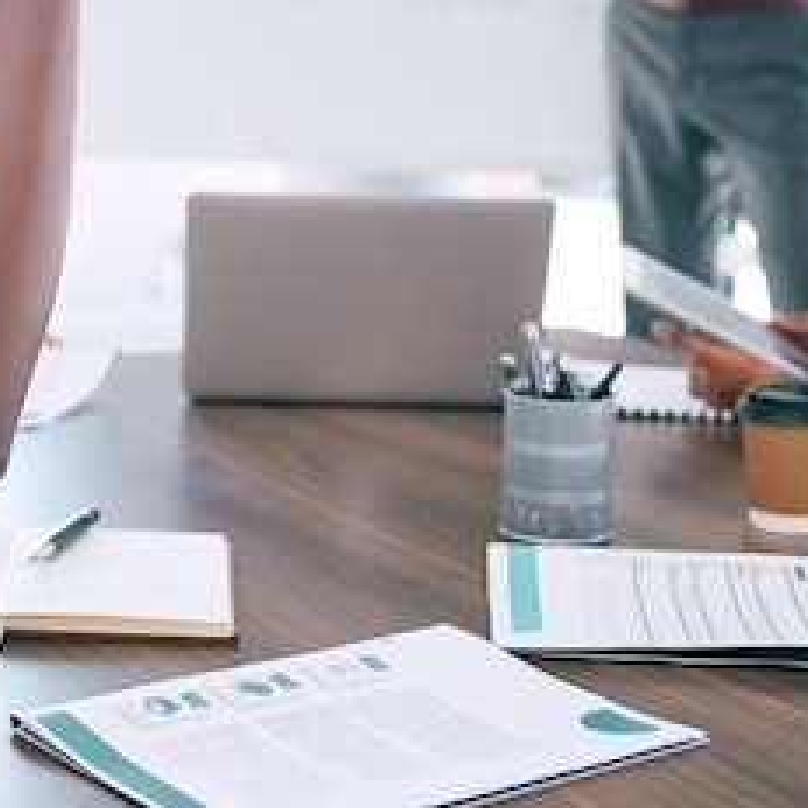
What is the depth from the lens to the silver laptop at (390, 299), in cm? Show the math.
Opposite edges: (185, 297), (544, 304)
True span parallel to the image plane ~ 36.4 cm
Apparent span = sqrt((544 - 185)**2 + (304 - 297)**2) = 359 px
Focal length ~ 2000 px
Distance = focal length * true span / apparent span = 2000 * 36.4 / 359 = 202.8 cm
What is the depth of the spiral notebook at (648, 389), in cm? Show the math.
Opposite edges: (563, 360), (731, 419)
True span parallel to the image plane ~ 17.9 cm
Apparent span = sqrt((731 - 563)**2 + (419 - 360)**2) = 178 px
Distance = focal length * true span / apparent span = 2000 * 17.9 / 178 = 201.1 cm
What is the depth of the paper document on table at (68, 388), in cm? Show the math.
Opposite edges: (20, 428), (116, 349)
True span parallel to the image plane ~ 13.0 cm
Apparent span = sqrt((116 - 20)**2 + (428 - 349)**2) = 124 px
Distance = focal length * true span / apparent span = 2000 * 13.0 / 124 = 209.7 cm
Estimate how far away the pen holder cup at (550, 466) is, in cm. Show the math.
Opposite edges: (557, 398), (557, 543)
True span parallel to the image plane ~ 11.1 cm
Apparent span = 543 - 398 = 145 px
Distance = focal length * true span / apparent span = 2000 * 11.1 / 145 = 153.1 cm
